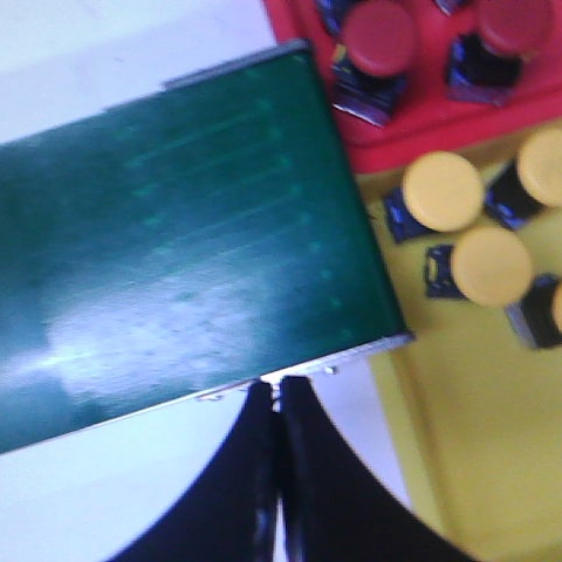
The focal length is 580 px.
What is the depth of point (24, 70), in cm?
37.2
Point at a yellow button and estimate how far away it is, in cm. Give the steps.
Location: (441, 186)
Edge pixels: (442, 151), (442, 231)
Span in the image = 231 - 151 = 80 px
Real span ≈ 3.9 cm
Distance from the camera = focal length · real span / span in the image = 580 · 3.9 / 80 = 28.3 cm
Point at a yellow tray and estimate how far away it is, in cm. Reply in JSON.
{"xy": [526, 447], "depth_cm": 34.1}
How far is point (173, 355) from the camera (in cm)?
28.4
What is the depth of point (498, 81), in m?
0.322
